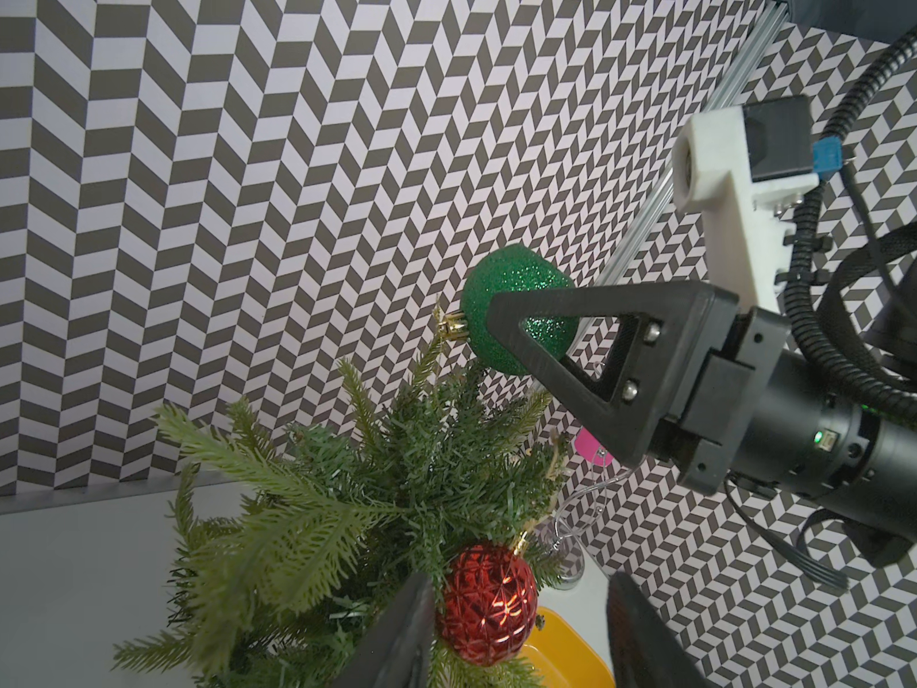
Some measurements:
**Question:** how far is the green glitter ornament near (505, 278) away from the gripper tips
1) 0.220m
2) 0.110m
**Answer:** 2) 0.110m

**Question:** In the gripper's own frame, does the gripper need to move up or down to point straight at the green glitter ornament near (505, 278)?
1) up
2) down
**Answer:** 1) up

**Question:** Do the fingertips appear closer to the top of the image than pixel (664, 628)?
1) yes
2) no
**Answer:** 1) yes

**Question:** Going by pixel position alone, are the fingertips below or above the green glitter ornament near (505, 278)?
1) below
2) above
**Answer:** 1) below

